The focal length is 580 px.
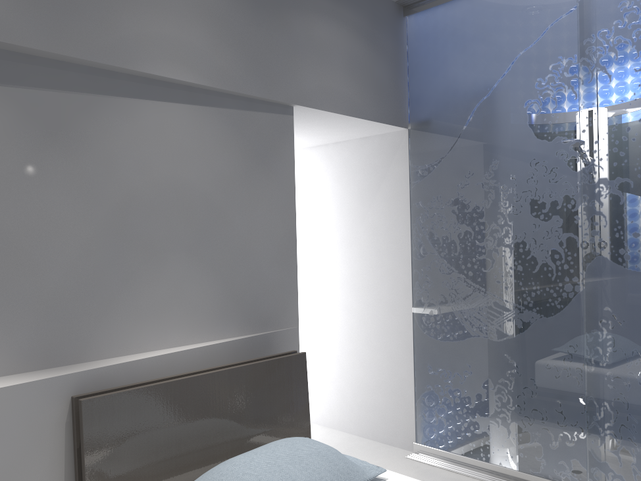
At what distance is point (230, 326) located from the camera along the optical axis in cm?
262

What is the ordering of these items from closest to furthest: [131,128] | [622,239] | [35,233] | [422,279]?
[35,233] → [131,128] → [622,239] → [422,279]

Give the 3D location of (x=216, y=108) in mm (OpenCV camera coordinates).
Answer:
(-461, -584, 2581)

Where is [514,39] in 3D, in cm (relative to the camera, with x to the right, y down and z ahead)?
(102, -106, 308)

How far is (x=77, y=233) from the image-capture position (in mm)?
2133

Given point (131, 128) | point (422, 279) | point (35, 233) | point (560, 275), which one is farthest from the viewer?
point (422, 279)

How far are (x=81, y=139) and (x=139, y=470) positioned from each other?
1.21m

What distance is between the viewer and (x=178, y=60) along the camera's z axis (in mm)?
2385

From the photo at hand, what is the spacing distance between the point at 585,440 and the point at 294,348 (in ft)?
4.90

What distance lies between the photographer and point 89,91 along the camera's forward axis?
7.14 feet

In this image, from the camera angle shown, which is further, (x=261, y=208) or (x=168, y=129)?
(x=261, y=208)

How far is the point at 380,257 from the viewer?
3.77 m

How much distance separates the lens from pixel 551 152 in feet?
9.68

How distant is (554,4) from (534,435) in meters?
2.20

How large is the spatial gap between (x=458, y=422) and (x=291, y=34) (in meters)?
2.31

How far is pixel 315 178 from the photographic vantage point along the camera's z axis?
13.7 ft

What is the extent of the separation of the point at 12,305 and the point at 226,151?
1.09m

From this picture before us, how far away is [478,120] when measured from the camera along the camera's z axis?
127 inches

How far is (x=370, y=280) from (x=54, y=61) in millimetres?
2342

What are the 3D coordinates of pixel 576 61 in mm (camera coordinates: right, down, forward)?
(1249, -874, 2861)

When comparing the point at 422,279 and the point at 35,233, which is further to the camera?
the point at 422,279

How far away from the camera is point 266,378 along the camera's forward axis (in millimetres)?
2471
